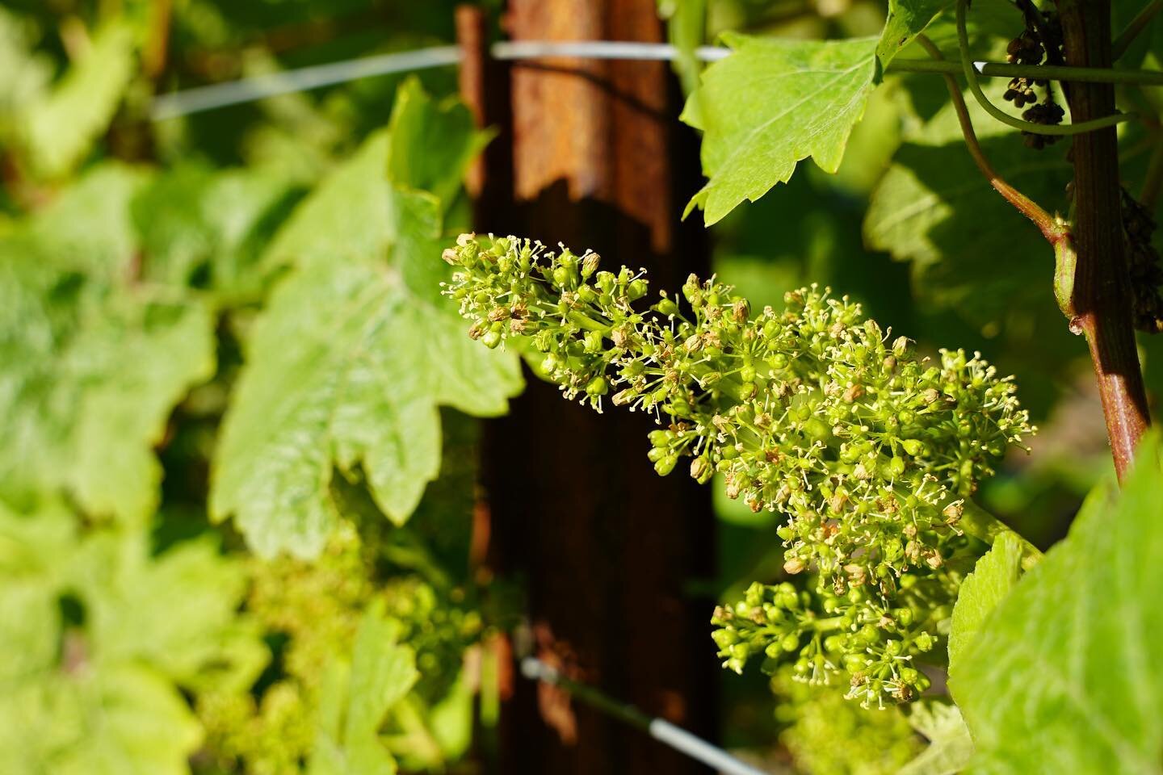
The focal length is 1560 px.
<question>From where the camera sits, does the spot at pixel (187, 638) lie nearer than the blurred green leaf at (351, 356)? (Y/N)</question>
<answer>N</answer>
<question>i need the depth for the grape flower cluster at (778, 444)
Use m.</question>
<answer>0.27m</answer>
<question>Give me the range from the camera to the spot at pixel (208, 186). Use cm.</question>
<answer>52cm</answer>
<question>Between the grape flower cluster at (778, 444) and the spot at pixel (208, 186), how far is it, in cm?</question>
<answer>31cm</answer>
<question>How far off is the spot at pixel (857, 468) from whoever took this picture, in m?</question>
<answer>0.26m</answer>
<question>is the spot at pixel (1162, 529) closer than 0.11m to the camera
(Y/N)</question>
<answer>N</answer>
